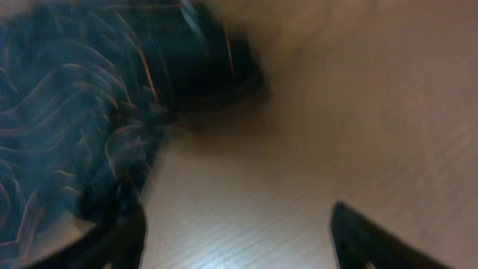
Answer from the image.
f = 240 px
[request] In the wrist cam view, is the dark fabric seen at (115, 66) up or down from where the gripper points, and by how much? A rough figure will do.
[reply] Approximately 4 centimetres up.
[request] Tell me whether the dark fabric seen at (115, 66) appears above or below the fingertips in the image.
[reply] The dark fabric seen at (115, 66) appears above the fingertips in the image.
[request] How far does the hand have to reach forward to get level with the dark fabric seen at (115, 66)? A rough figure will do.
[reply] Estimated 13 centimetres.
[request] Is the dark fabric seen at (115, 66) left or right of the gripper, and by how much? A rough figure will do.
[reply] 10 centimetres to the left, approximately.
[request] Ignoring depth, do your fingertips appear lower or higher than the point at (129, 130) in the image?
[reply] In the image, the fingertips appear lower than the point at (129, 130).
